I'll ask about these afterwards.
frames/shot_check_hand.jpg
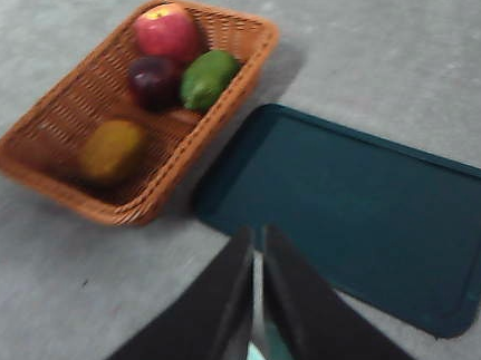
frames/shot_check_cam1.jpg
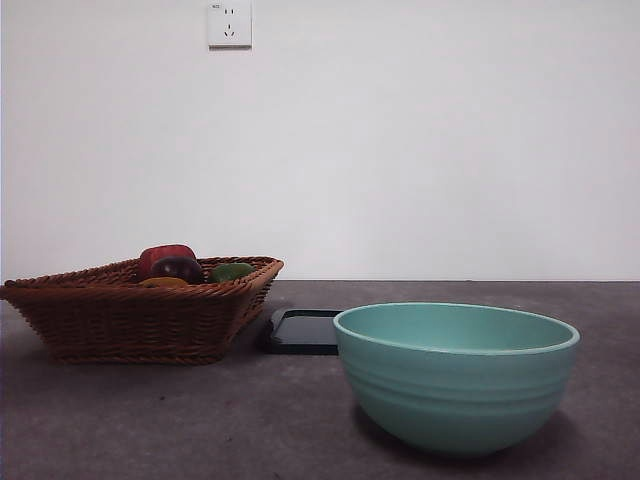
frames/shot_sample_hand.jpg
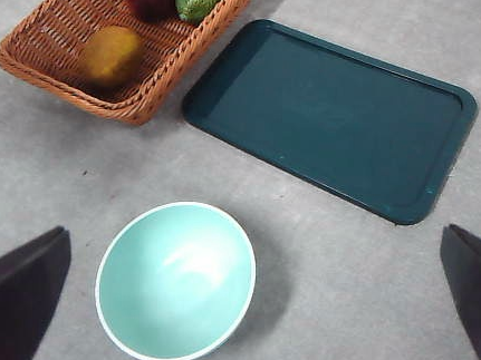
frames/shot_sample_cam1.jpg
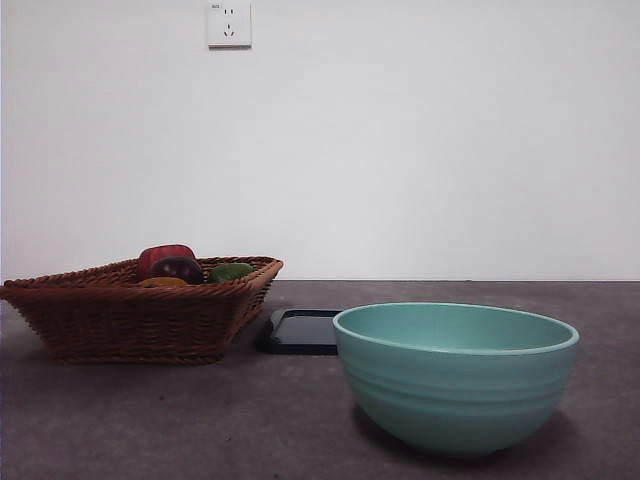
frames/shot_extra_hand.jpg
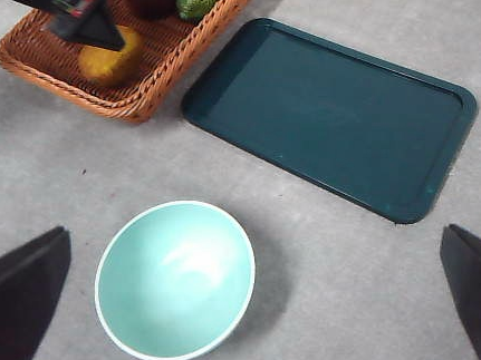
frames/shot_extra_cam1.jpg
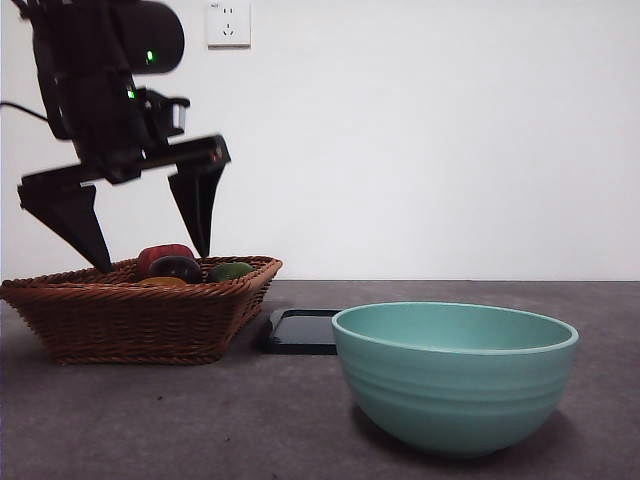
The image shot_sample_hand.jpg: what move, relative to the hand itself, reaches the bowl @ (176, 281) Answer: left 0.067 metres; down 0.211 metres; forward 0.247 metres
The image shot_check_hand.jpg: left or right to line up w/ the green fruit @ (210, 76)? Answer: left
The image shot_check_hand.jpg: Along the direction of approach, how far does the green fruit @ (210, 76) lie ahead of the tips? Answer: 0.403 metres
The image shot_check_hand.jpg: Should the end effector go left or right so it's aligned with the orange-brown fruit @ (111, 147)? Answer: left
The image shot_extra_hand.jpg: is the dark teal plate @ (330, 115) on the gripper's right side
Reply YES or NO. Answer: YES
